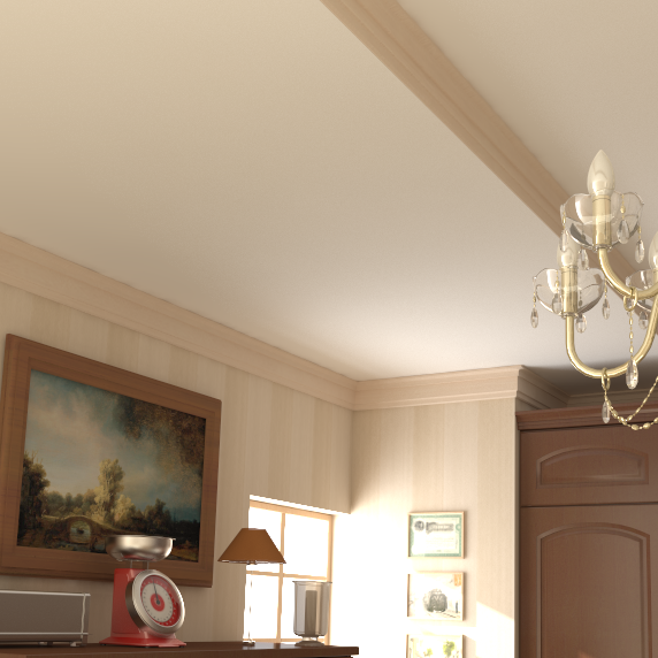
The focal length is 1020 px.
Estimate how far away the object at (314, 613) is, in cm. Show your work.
Endpoints: (312, 580), (312, 647)
Real size ≈ 23.3 cm
Size in pixels = 647 - 580 = 67 px
Depth = focal length × real size / size in pixels = 1020 × 23.3 / 67 = 354.7 cm
